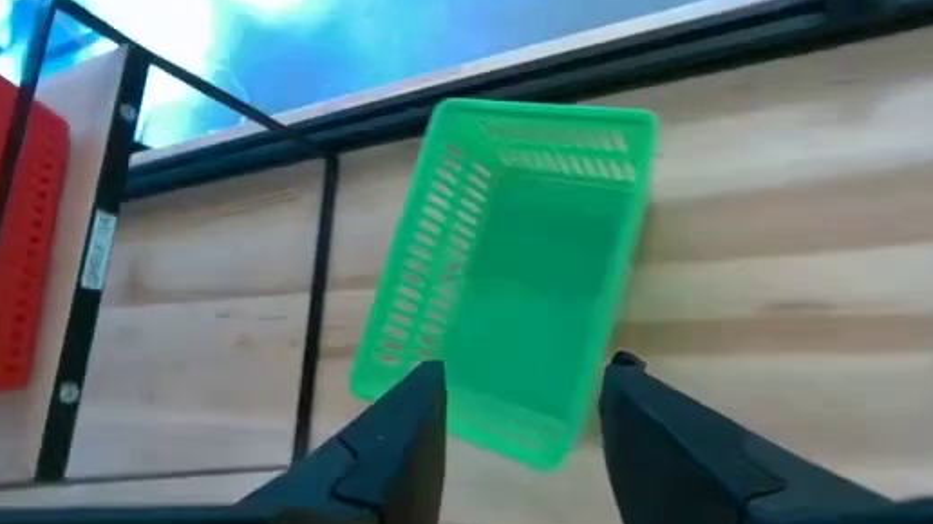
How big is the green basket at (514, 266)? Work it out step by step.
True size ≈ 15.5 cm
Edge pixels: (457, 436), (557, 104)
Size in the image = √((557 − 457)² + (436 − 104)²) = 347 px
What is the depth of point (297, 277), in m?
0.392
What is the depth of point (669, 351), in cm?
27.6
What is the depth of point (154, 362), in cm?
44.0
